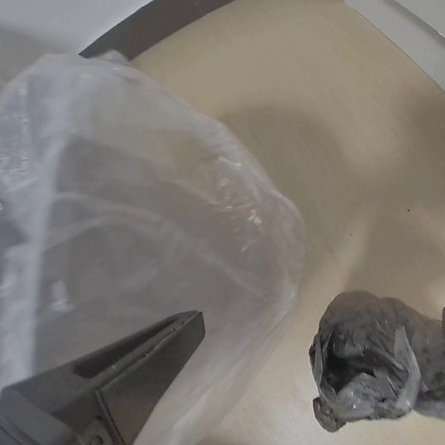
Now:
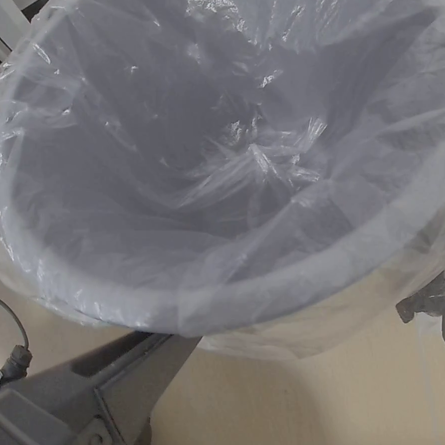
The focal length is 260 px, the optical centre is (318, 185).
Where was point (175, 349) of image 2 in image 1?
on the gripper
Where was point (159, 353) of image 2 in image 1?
on the gripper
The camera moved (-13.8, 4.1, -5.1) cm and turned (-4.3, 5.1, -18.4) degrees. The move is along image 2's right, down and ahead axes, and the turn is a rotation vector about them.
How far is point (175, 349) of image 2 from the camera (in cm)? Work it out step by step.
Match in image 1: it moves with the camera, so can't triangulate
Estimated depth: about 7.0 cm
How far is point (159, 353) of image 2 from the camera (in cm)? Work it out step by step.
Match in image 1: it moves with the camera, so can't triangulate
Estimated depth: about 6.1 cm
